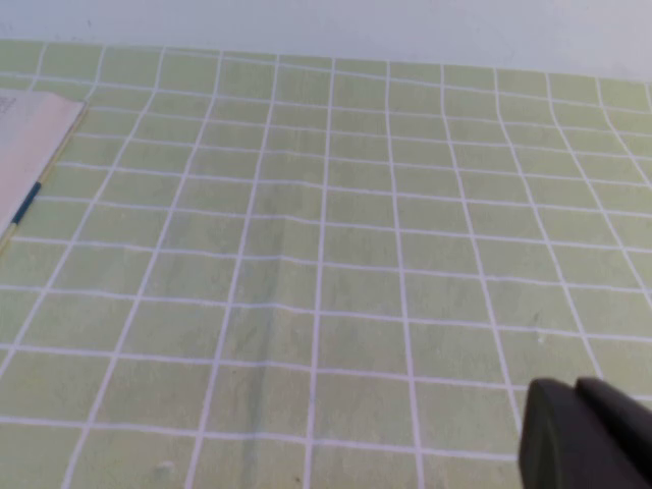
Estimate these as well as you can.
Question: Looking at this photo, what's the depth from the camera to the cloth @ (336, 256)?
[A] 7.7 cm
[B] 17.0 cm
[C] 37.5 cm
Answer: C

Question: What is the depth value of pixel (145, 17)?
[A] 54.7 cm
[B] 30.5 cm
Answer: A

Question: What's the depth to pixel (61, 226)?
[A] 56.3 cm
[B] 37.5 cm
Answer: B

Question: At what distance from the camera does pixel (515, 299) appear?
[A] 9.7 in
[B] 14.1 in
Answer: B

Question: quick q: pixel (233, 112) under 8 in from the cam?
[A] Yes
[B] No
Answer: B

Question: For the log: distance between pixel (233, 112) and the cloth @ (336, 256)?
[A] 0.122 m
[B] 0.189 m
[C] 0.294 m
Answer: B

